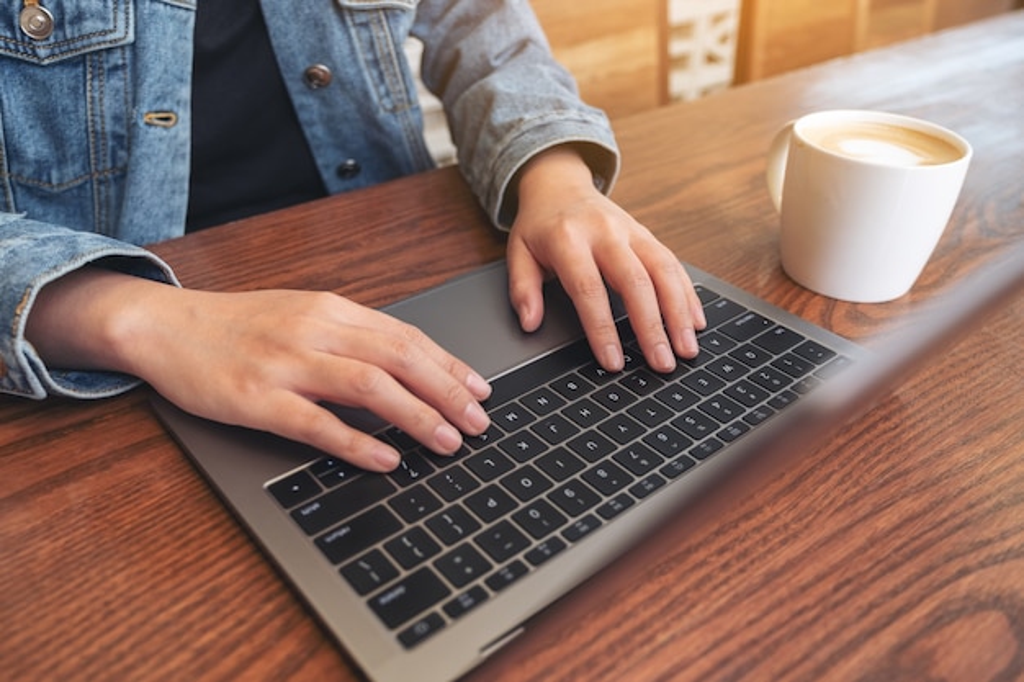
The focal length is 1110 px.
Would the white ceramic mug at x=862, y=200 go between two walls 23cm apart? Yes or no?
Yes.
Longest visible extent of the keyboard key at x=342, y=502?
4cm.
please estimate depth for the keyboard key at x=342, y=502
47cm.
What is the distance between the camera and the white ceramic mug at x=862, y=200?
59cm.
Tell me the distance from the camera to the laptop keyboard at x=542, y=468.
49cm.
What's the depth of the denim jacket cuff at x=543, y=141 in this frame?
72cm.
